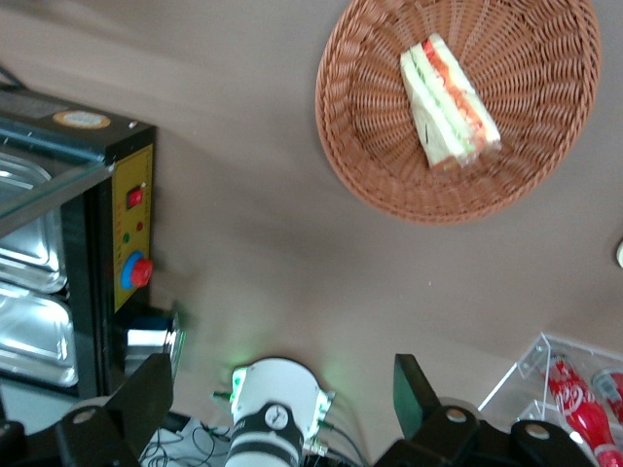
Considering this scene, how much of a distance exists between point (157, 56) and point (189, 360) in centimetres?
52.8

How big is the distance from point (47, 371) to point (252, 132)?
1.716ft

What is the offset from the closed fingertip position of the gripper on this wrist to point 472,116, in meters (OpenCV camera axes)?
(0.164, -0.170, 0.196)

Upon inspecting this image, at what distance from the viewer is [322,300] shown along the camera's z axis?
619 mm

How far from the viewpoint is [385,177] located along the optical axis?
1.615 ft

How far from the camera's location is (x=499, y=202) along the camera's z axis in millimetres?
454

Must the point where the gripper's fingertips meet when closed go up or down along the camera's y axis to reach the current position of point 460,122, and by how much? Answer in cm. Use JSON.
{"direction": "up", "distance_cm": 16.4}

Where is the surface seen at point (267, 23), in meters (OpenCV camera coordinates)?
(-0.055, -0.252, 0.440)

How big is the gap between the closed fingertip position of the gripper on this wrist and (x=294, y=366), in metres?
0.544

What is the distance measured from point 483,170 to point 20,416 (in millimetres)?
875

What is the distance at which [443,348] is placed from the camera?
63.9cm

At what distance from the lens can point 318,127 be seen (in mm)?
438

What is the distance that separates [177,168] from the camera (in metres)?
0.537

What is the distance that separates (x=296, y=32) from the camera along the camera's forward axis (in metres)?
0.441

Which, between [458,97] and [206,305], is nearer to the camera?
[458,97]

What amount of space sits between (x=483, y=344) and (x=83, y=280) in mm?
608

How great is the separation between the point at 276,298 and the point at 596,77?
19.73 inches

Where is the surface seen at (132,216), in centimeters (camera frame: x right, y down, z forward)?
(-24.4, -3.0, 50.6)

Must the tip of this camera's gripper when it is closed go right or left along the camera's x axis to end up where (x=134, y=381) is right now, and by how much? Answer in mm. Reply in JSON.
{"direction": "left", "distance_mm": 47}

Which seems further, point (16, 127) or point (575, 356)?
point (575, 356)

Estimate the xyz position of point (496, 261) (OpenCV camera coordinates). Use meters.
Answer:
(0.268, 0.033, 0.551)

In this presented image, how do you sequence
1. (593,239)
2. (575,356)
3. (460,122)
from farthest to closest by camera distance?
1. (575,356)
2. (593,239)
3. (460,122)

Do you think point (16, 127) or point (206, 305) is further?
point (206, 305)

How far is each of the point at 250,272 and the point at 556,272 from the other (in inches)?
18.12

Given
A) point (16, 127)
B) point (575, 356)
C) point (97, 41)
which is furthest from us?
point (575, 356)

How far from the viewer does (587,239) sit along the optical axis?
51.9 centimetres

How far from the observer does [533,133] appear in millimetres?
445
